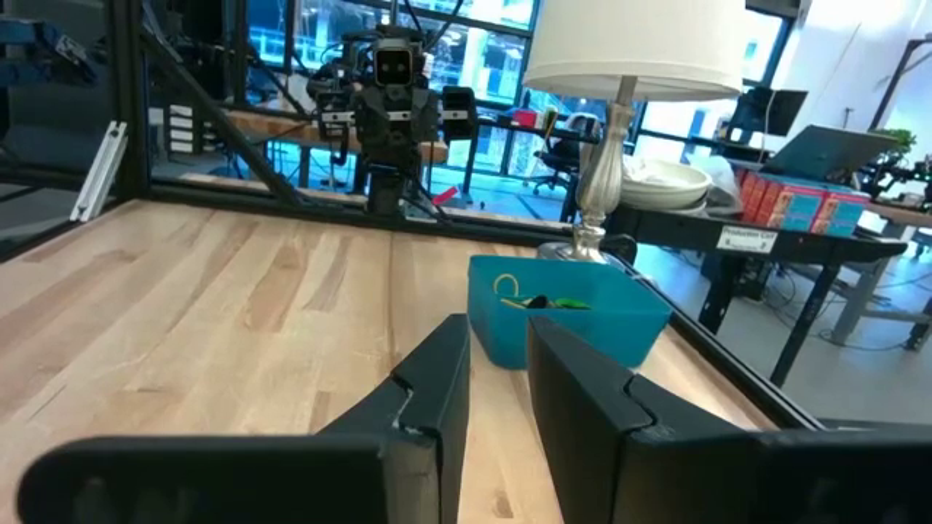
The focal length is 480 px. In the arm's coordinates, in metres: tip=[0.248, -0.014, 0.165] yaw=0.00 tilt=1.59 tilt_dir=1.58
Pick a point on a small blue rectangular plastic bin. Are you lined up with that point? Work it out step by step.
Small blue rectangular plastic bin: at (619, 326)
Spot straight below the gripper: below the image
Offset right in the image ≈ 0.153 m
Offset up in the image ≈ 0.300 m
Image right, in the arm's axes = (cos(yaw), sin(yaw)) = (cos(0.00), sin(0.00)) = (1.000, 0.000)
Image up, in the arm's axes = (-sin(yaw), cos(yaw)) = (0.000, 1.000)
Move = offset right * image right + offset up * image up = 0.153 * (1.000, 0.000) + 0.300 * (0.000, 1.000) = (0.153, 0.300) m
Target = tip + move = (0.248, -0.014) + (0.153, 0.300) = (0.401, 0.286) m
Distance to move = sqrt(0.153^2 + 0.300^2) = 0.337 m
Lined up (within 0.02 m)? 0.337 >= 0.02, so no
